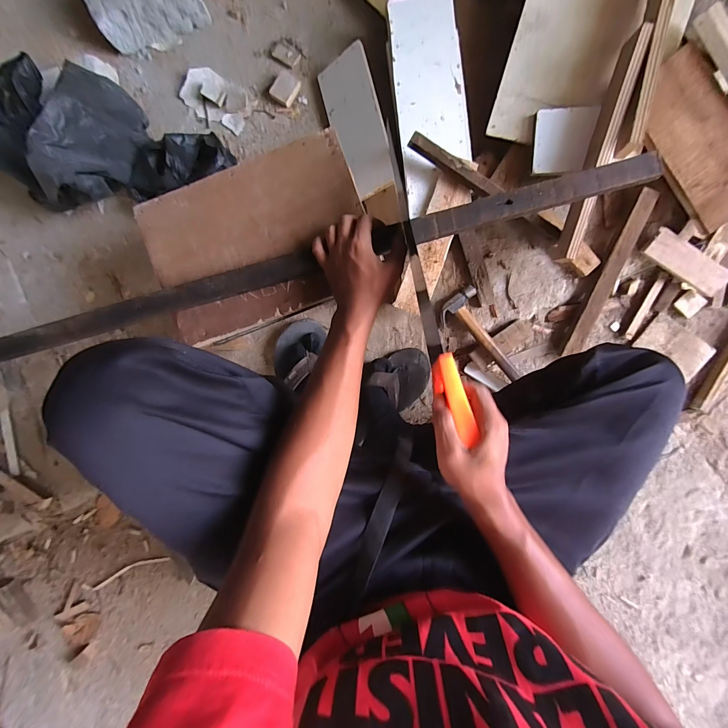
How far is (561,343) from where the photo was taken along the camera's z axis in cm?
69.2

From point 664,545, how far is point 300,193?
3.302 feet

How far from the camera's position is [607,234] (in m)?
0.634

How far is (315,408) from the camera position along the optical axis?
13.13 inches

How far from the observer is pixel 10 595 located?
791 mm

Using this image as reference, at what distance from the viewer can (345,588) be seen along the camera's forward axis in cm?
35.2

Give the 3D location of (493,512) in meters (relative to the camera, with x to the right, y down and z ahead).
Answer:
(0.129, 0.148, 0.328)

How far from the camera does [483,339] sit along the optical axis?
0.660m

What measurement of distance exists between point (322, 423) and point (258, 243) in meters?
0.299

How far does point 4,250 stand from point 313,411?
0.887 metres

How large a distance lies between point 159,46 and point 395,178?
0.580m

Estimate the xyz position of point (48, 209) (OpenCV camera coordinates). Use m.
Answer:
(-0.683, -0.334, 0.716)

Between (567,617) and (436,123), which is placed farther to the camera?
(436,123)

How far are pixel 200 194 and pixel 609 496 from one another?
68.8 centimetres

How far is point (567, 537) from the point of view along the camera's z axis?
1.363 ft

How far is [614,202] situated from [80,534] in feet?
4.427

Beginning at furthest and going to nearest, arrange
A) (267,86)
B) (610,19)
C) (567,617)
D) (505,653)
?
(267,86), (610,19), (567,617), (505,653)

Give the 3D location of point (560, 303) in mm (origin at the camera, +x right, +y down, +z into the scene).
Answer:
(400, -123, 674)

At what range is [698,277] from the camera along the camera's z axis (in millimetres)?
637

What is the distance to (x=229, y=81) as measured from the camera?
0.675 m

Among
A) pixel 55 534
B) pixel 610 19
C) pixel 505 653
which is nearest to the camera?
pixel 505 653

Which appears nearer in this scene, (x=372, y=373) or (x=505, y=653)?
(x=505, y=653)
